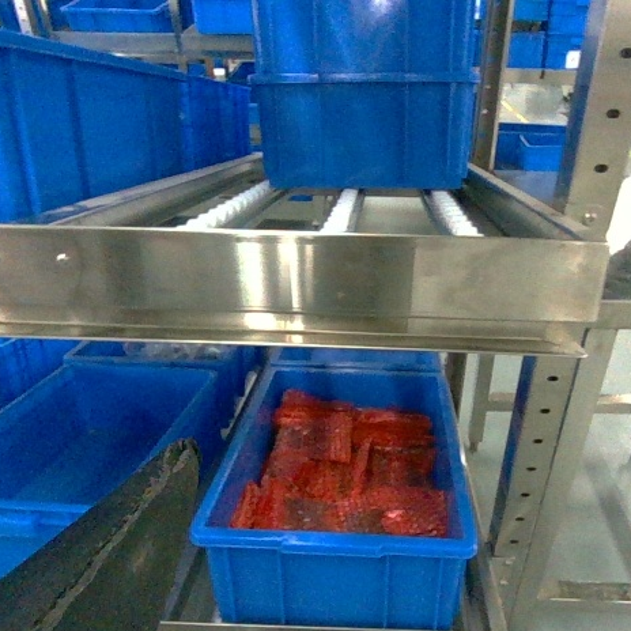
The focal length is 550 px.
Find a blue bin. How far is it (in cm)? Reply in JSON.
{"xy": [293, 578], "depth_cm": 68.3}
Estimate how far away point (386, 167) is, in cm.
87.1
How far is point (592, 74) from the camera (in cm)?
48.0
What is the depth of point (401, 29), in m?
0.780
